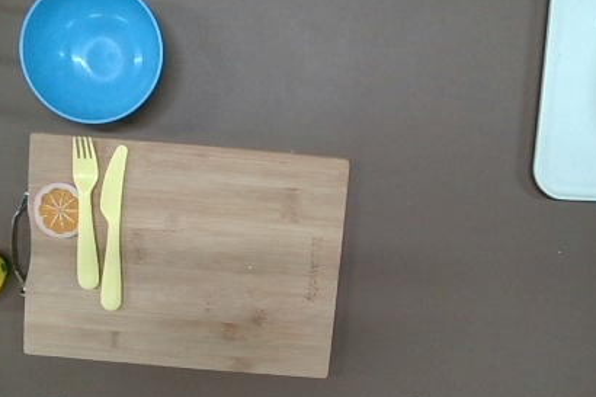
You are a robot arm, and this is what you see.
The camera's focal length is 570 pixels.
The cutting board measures 32.5 cm across.
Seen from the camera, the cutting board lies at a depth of 59.2 cm.
